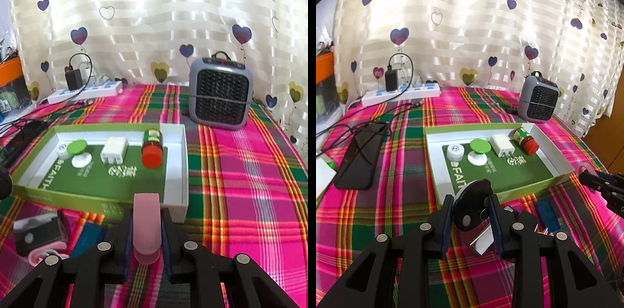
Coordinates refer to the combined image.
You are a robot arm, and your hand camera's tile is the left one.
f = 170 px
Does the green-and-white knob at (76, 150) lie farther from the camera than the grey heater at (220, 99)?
no
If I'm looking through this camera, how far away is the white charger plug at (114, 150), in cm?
roughly 24.1 centimetres
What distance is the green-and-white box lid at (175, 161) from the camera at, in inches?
roughly 9.8 inches
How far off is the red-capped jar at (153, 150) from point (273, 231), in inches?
roughly 7.4 inches
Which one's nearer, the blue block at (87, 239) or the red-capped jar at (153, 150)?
the blue block
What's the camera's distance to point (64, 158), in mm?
roughly 255 millimetres
